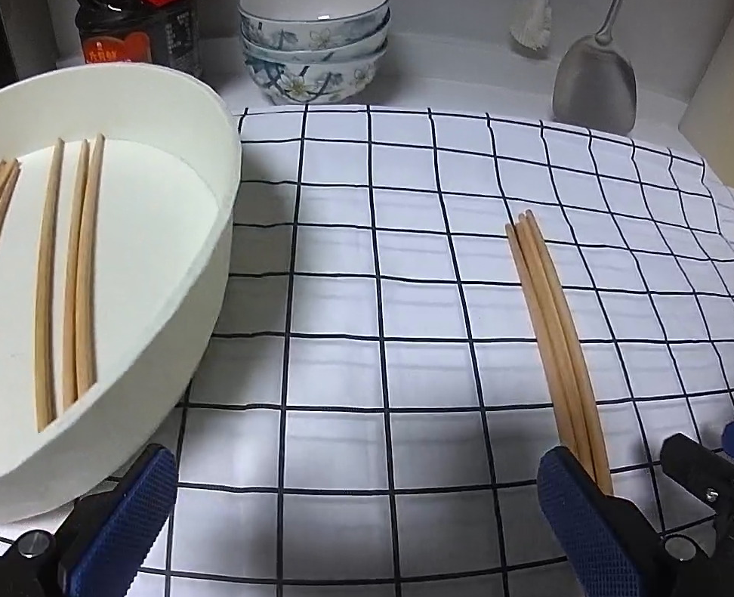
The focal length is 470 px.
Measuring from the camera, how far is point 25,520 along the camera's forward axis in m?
0.150

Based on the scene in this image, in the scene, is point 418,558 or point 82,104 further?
point 82,104

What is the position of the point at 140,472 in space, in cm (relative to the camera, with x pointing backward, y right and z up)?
(-8.9, -5.0, -3.8)

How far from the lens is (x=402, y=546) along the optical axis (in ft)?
0.571

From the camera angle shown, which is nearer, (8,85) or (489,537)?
(489,537)

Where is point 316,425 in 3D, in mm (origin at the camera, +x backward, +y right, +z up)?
(-204, -23, -57)

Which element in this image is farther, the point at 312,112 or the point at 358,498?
the point at 312,112

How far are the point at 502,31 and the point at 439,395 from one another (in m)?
0.382

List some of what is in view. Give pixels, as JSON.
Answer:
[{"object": "white basin", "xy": [208, 300]}]

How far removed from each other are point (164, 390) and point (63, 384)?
5.7cm

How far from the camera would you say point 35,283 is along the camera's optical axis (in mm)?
203

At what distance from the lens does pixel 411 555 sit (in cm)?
17.2

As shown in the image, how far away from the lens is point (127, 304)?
20.3cm

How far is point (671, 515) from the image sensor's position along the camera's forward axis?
188 millimetres

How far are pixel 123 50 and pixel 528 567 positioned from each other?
40.9cm

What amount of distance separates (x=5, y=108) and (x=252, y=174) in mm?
199

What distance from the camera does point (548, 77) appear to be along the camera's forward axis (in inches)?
16.96

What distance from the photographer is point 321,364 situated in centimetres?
22.3
